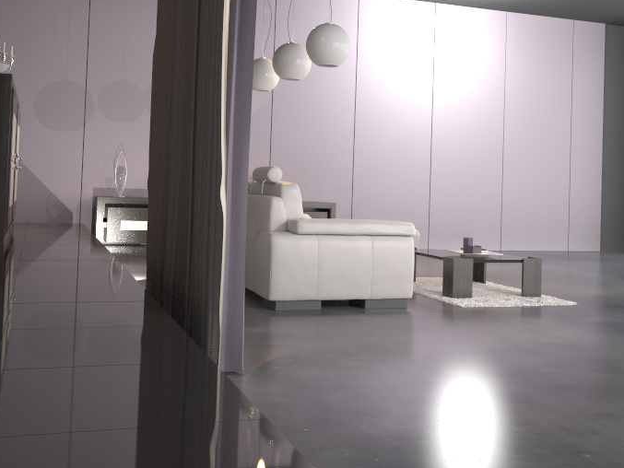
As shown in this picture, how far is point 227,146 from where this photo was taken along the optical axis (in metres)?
3.12

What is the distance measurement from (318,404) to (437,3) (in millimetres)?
7732

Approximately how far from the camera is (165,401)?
1.70 metres

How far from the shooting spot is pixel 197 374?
6.34 ft

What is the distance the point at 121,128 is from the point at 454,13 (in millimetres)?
4220

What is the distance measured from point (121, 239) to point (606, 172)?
20.7 feet

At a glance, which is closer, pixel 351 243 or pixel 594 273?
pixel 351 243

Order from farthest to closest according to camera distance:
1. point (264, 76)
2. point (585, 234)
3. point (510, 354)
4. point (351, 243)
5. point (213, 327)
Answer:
point (585, 234) > point (264, 76) > point (351, 243) > point (510, 354) > point (213, 327)

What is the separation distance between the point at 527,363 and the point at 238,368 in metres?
1.28

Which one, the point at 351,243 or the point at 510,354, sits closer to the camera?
the point at 510,354

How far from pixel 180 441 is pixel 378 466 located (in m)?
0.94

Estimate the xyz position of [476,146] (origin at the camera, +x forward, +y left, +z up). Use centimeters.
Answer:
(993, -203, 108)

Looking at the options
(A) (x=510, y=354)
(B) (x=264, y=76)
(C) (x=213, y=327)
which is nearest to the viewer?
(C) (x=213, y=327)

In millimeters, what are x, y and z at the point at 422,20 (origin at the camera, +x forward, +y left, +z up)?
(9592, -1329, 2561)

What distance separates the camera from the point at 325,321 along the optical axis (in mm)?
4525

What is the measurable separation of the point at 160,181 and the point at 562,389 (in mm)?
2115

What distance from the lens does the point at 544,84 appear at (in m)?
10.2

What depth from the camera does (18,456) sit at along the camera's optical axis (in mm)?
1350

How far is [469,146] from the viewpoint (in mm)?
9904

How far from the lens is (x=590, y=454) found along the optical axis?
2.39 meters

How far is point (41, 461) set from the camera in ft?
4.36

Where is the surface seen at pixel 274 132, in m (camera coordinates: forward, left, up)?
(9.11, 0.42, 1.14)

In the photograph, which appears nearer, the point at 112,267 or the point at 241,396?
the point at 241,396
